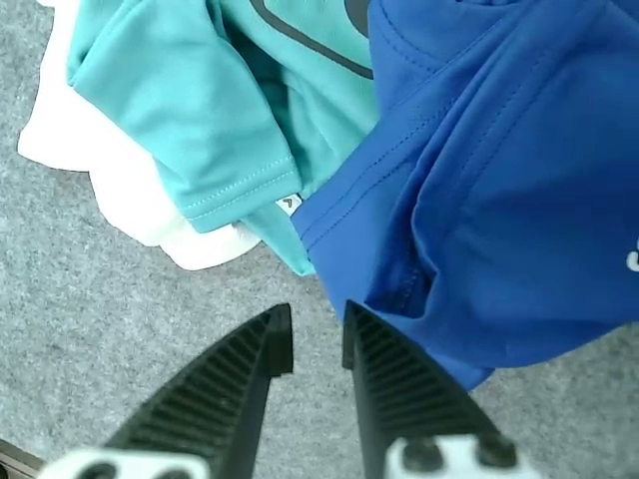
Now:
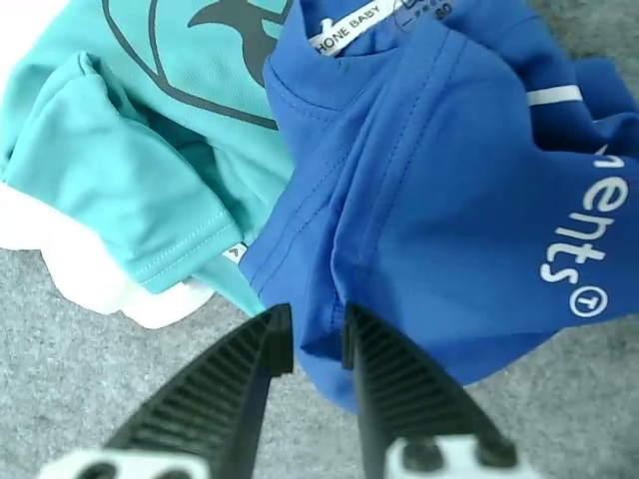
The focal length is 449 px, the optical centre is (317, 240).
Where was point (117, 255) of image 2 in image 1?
[170, 187]
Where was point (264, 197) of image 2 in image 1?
[335, 147]
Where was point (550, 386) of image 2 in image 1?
[590, 384]
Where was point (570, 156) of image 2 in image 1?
out of view
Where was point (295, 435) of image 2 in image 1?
[317, 399]
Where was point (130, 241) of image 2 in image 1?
[190, 172]
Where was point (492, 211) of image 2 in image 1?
[595, 187]
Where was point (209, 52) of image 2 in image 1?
out of view
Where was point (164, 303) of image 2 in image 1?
[208, 244]
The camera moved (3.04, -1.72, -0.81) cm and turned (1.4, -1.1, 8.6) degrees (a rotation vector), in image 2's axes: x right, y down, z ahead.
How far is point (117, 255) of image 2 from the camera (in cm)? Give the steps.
In image 1: (170, 187)
Lens distortion: small
With the camera's turn undone = (170, 187) rotated by (-1.4, 1.1, -8.6) degrees = (174, 220)
Shift in x = 174 - 117 = 57 px
Pixels from centre = 174 - 317 = -143 px
Depth = (focal length × move right - pixels from centre × move ahead) / shift = (449 × 3.04 - (-143) × (-0.81)) / 57 = (1364.96 - 115.83) / 57 = 1249.13 / 57 = 21.9 cm
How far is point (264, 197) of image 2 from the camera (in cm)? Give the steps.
In image 1: (335, 147)
Lens distortion: small
With the camera's turn undone = (335, 147) rotated by (-1.4, 1.1, -8.6) degrees = (330, 156)
Shift in x = 330 - 264 = 66 px
Pixels from centre = 330 - 317 = 13 px
Depth = (focal length × move right - pixels from centre × move ahead) / shift = (449 × 3.04 - 13 × (-0.81)) / 66 = (1364.96 - (-10.53)) / 66 = 1375.49 / 66 = 20.8 cm
